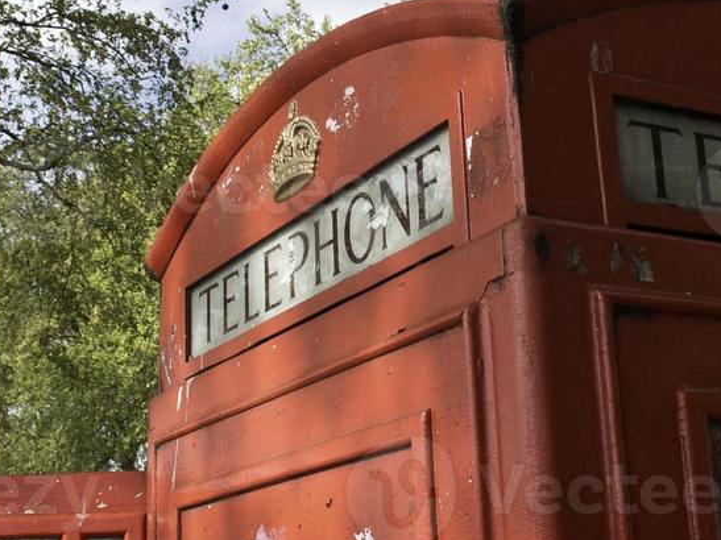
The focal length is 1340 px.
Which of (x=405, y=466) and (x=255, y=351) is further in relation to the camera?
(x=255, y=351)

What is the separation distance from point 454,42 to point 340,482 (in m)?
0.81

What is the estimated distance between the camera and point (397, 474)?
223cm

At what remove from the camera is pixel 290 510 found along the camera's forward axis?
8.55ft

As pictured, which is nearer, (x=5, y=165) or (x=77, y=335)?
(x=5, y=165)

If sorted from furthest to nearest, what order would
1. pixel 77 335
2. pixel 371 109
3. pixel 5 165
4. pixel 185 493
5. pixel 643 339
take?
pixel 77 335, pixel 5 165, pixel 185 493, pixel 371 109, pixel 643 339

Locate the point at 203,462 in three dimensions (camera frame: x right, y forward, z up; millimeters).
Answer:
(-356, 3073, -439)

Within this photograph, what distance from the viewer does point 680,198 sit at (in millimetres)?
2199

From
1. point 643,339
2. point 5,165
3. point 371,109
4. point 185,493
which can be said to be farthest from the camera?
point 5,165

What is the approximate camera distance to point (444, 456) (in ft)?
6.91

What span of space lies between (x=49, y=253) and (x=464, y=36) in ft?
43.4

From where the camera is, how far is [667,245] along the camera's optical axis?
209cm

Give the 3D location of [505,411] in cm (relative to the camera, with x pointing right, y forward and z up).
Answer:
(22, 199, -21)

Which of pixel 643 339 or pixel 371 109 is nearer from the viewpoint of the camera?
pixel 643 339

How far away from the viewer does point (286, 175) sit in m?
2.81

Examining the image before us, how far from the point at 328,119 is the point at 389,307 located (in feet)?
1.74

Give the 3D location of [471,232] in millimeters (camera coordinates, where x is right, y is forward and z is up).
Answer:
(177, 2137, 60)

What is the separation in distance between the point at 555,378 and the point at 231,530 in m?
1.17

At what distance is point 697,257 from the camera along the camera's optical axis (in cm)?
212

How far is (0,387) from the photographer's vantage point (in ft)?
62.2

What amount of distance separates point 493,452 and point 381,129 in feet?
2.39

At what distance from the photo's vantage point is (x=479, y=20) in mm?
2210

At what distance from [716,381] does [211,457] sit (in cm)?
133
